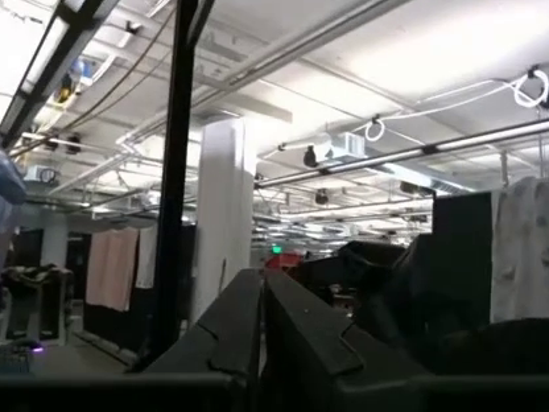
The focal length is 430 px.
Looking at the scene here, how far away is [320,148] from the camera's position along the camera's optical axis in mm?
5233

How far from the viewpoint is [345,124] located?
16.304 ft

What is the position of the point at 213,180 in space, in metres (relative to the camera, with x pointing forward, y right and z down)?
(4.617, -0.678, -0.278)

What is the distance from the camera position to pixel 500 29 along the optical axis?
11.196 feet

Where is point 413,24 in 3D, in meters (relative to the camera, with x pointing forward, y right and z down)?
(3.358, 1.028, -1.360)

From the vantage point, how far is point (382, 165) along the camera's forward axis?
5498 millimetres

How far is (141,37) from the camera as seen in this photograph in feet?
10.70

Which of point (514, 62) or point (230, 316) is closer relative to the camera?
point (230, 316)

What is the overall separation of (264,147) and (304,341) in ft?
17.66

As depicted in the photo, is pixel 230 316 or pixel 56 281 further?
pixel 56 281

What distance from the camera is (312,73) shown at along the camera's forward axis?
13.039ft

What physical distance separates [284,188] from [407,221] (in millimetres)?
1678

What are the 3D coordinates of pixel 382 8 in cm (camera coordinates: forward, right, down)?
(279.8, 66.5, -124.1)

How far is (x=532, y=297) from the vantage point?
2.15 metres

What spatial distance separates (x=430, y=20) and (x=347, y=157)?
213.3 cm

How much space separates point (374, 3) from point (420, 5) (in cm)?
56.2

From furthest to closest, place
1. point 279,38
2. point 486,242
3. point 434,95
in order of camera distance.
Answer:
point 434,95 > point 279,38 > point 486,242

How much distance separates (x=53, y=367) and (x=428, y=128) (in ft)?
15.41

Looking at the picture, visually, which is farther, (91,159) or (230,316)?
(91,159)

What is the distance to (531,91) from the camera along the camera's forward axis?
4131 mm

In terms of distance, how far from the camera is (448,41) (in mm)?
3556

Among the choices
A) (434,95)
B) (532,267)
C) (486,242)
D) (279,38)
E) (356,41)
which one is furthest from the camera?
(434,95)

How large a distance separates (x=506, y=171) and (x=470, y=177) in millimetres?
447
